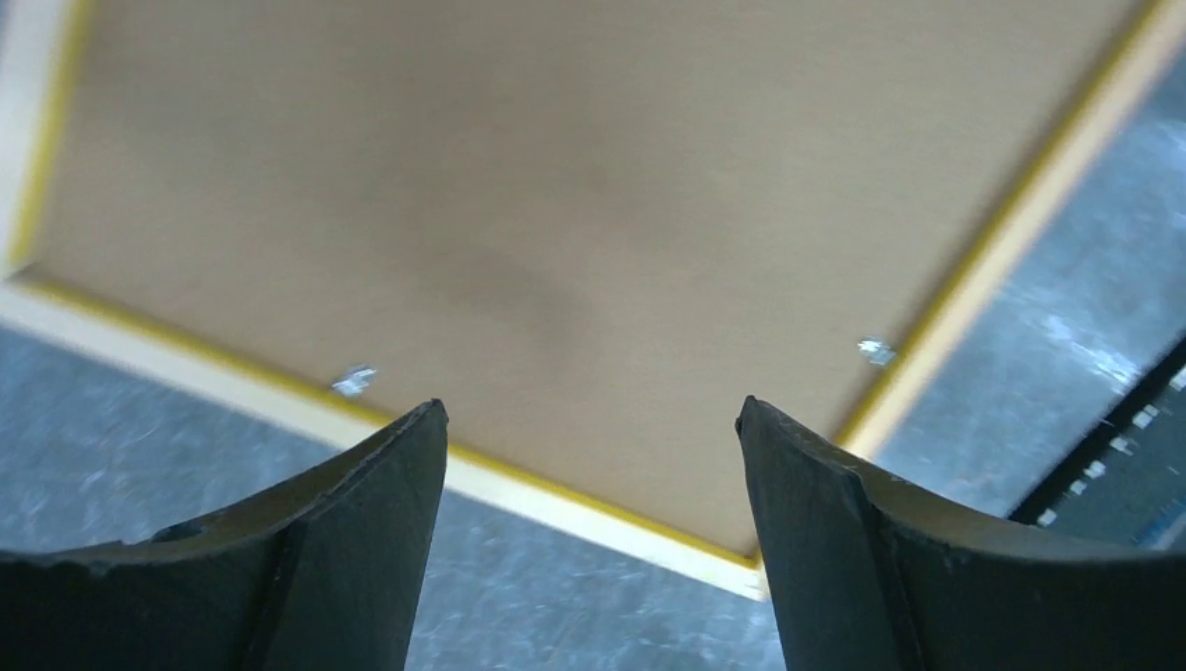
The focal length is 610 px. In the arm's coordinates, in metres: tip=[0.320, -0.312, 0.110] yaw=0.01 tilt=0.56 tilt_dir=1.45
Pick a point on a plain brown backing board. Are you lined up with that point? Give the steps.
Plain brown backing board: at (586, 210)
Going straight down, the gripper lands at: (576, 306)
Error right in the image ≈ 0.004 m
Error up in the image ≈ 0.038 m
Image right, in the arm's axes = (cos(yaw), sin(yaw)) = (cos(0.01), sin(0.01)) = (1.000, 0.010)
Image up, in the arm's axes = (-sin(yaw), cos(yaw)) = (-0.010, 1.000)
Move = error right × image right + error up × image up = 0.004 × (1.000, 0.010) + 0.038 × (-0.010, 1.000) = (0.004, 0.038) m
Target = tip + move = (0.320, -0.312) + (0.004, 0.038) = (0.324, -0.274) m
Length of the move = √(0.004² + 0.038²) = 0.038 m
Lined up (within 0.02 m)? 0.038 ≥ 0.02, so no
